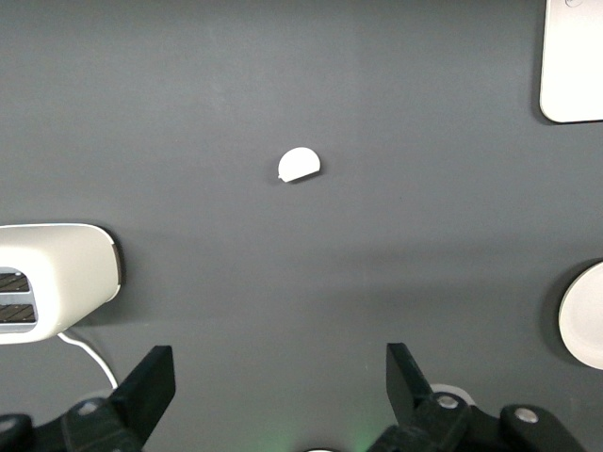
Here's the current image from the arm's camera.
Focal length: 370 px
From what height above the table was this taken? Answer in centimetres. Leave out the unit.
58.0
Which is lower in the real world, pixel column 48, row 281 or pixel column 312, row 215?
pixel column 312, row 215
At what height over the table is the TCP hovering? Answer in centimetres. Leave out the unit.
43.2
